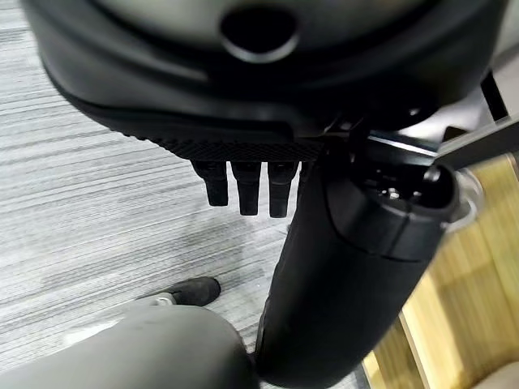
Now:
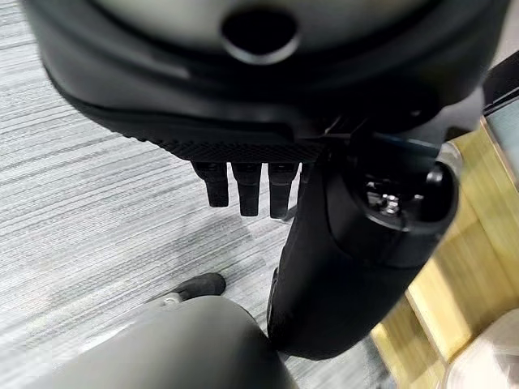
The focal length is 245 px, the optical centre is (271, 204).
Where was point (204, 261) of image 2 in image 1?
[202, 263]
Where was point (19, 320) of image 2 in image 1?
[11, 298]
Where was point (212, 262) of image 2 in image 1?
[209, 266]
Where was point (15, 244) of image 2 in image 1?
[19, 222]
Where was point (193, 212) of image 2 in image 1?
[198, 213]
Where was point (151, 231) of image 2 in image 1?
[153, 226]
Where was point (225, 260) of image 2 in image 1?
[223, 265]
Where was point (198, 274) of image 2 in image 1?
[194, 276]
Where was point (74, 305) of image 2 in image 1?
[66, 291]
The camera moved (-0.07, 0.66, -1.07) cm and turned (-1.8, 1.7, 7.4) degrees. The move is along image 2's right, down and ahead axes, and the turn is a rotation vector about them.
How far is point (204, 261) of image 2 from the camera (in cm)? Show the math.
Match in image 1: (202, 263)
Lens distortion: small
Without the rotation = (202, 263) rotated by (1.8, -1.7, -7.4) degrees = (202, 264)
Disparity in y = 264 - 261 = 3 px, too small to triangulate
Depth by eye ≈ 54.8 cm
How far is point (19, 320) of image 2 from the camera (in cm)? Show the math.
Match in image 1: (11, 298)
Lens distortion: too large to triangulate
Depth by eye ≈ 46.2 cm
